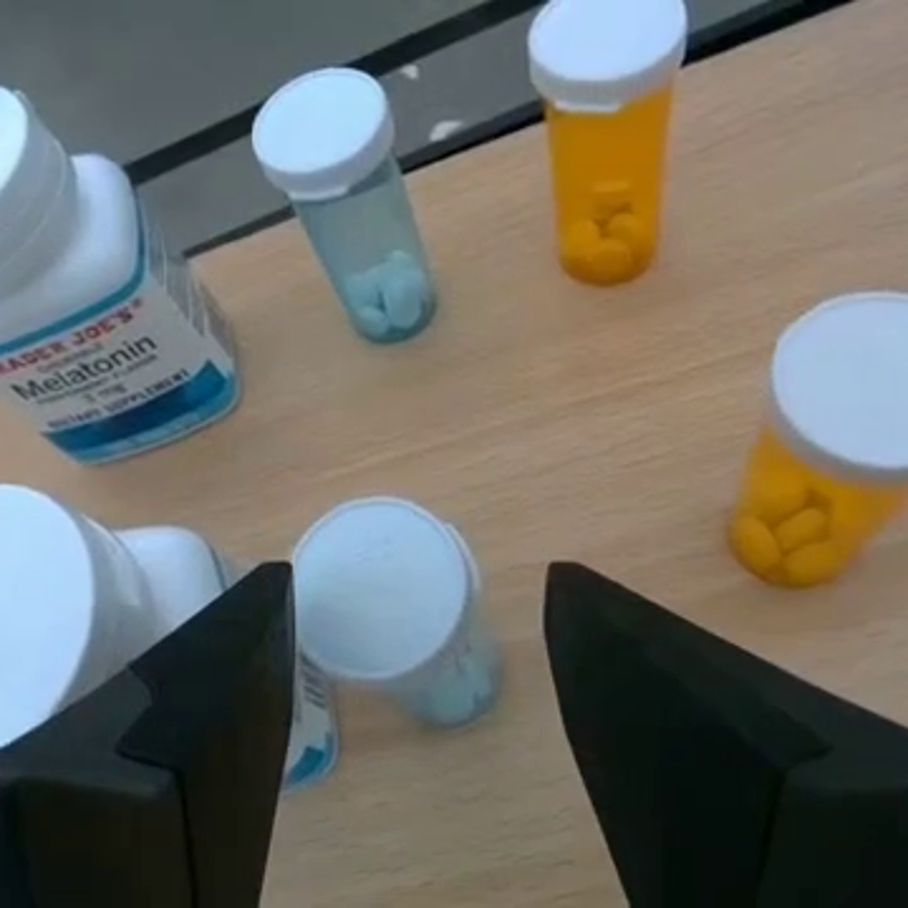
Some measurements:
> The translucent orange bottle at (604, 41) — how much sideways and how much up or down to line up, in centimetres? Roughly is fine.
Approximately 3 centimeters to the right and 8 centimeters up.
> I need the distance between the fingertips and the pale blue bottle at (324, 124). Answer in centimetres. Roughly is fine.
About 9 centimeters from the pale blue bottle at (324, 124).
> How far into the scene is the translucent orange bottle at (604, 41), counting from the camera, in centimetres? Roughly is fine.
Estimated at 14 centimeters.
